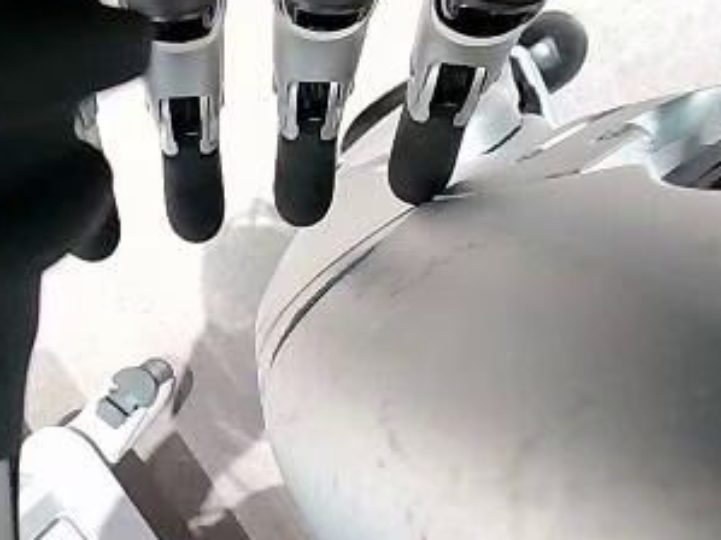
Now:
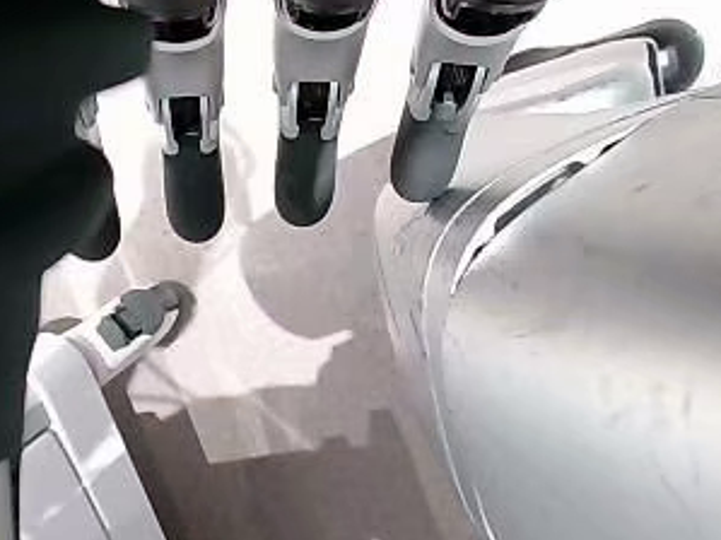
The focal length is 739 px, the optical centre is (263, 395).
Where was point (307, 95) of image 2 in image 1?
on the gripper
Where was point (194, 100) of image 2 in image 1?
on the gripper
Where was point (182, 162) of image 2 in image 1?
on the gripper
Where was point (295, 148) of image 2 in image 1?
on the gripper
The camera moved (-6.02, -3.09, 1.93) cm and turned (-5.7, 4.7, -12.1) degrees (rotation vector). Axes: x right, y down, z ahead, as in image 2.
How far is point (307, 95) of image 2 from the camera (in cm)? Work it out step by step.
Match in image 1: it moves with the camera, so can't triangulate
Estimated depth ≈ 14.0 cm
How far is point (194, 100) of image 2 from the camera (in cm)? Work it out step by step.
Match in image 1: it moves with the camera, so can't triangulate
Estimated depth ≈ 13.9 cm
